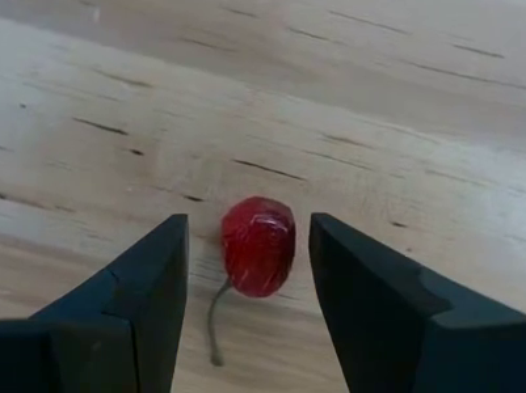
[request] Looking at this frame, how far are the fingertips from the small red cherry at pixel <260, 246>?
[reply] about 0.7 centimeters
